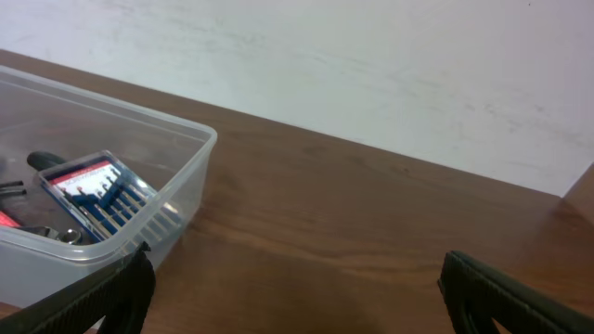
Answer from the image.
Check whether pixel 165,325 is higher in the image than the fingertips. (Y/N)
N
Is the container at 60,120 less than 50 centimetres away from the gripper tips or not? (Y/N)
Y
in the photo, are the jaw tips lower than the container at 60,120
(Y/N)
Y
